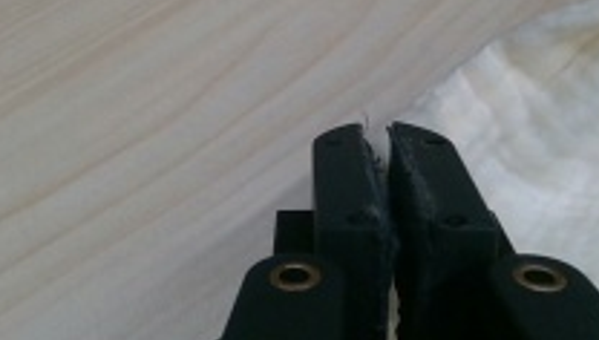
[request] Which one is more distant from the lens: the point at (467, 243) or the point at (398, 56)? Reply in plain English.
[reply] In this photo, of the point at (467, 243) and the point at (398, 56), the more distant one is the point at (398, 56).
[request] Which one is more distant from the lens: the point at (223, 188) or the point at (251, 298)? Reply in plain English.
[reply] In this photo, of the point at (223, 188) and the point at (251, 298), the more distant one is the point at (223, 188).
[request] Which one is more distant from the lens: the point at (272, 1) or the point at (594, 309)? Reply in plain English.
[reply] In this photo, of the point at (272, 1) and the point at (594, 309), the more distant one is the point at (272, 1).
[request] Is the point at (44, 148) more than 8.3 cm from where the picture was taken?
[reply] yes
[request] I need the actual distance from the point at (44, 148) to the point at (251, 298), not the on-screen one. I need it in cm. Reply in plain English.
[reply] The point at (251, 298) lies at a distance from the point at (44, 148) of about 14.0 cm.
